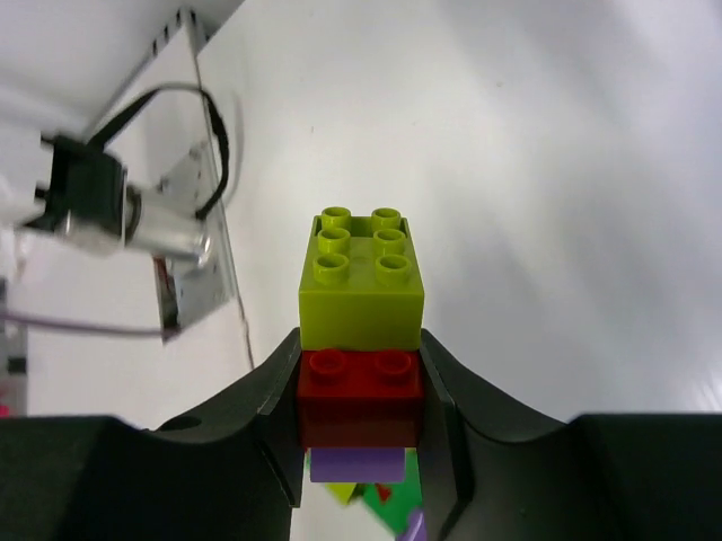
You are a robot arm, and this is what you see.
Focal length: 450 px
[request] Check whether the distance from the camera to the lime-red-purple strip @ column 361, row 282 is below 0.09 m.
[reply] No.
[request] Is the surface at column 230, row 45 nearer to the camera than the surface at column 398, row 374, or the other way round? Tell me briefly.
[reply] Looks like the surface at column 398, row 374.
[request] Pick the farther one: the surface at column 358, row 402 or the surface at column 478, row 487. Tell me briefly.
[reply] The surface at column 358, row 402.
